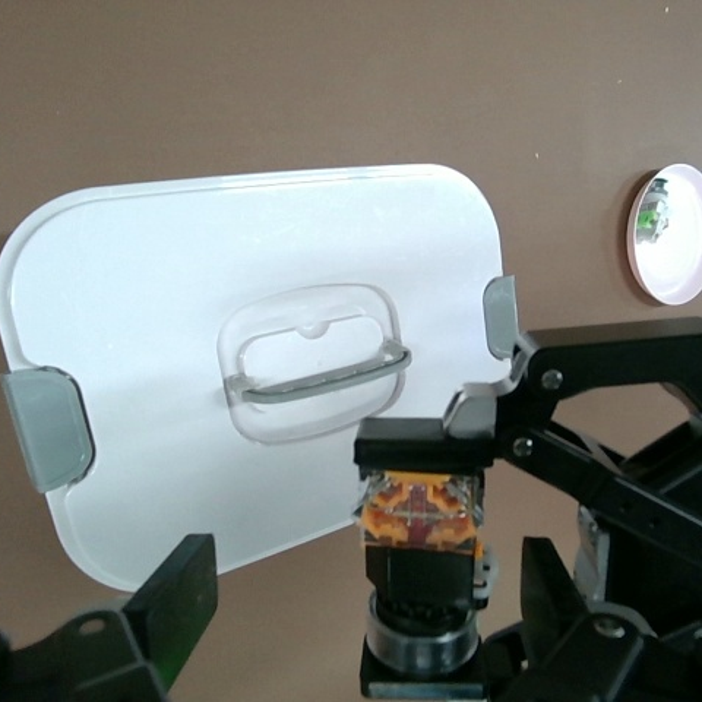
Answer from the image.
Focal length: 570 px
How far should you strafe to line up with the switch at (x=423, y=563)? right 1.6 cm
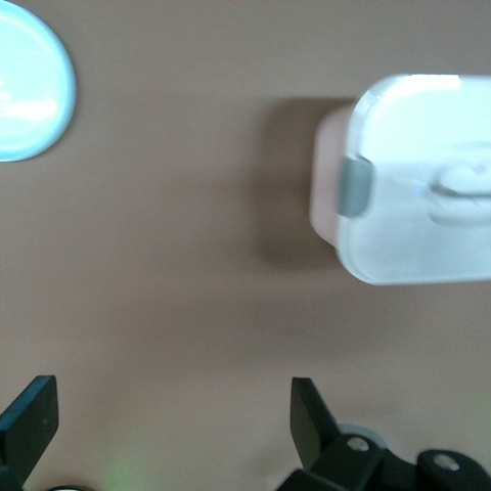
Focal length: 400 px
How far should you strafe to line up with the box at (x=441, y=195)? right 29.5 cm
